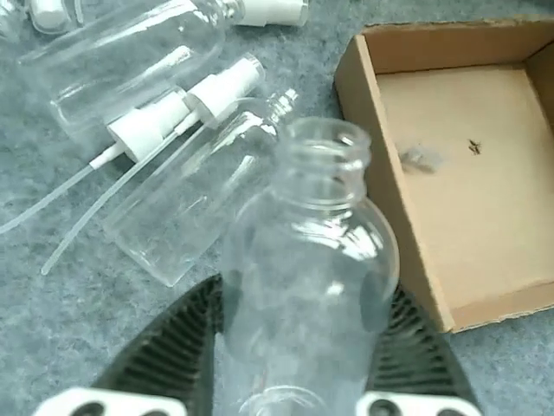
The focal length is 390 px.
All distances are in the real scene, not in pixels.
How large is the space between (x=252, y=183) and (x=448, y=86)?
14.5 centimetres

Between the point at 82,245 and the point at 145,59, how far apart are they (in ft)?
0.35

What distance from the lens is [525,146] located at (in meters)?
0.25

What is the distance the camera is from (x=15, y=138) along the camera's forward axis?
194 mm

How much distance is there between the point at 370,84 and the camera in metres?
0.20

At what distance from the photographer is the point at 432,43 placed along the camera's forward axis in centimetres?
22.7

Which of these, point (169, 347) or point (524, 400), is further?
point (524, 400)

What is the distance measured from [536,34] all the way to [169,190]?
0.24 meters

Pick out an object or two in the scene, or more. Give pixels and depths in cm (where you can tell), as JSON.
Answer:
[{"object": "cardboard box", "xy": [450, 147], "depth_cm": 24.1}, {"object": "clear open-necked bottle", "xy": [312, 251]}]

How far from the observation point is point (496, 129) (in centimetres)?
25.0

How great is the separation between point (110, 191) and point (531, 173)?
0.814 ft

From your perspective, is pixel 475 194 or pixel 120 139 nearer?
pixel 120 139

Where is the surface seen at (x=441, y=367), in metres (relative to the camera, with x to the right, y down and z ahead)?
(0.034, 0.034, 0.085)

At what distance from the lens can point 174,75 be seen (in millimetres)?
219

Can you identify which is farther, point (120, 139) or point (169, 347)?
point (120, 139)

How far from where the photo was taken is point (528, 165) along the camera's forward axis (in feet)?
0.81

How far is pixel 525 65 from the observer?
26.7 cm

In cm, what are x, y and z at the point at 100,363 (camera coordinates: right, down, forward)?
(-8.4, 7.0, 17.6)
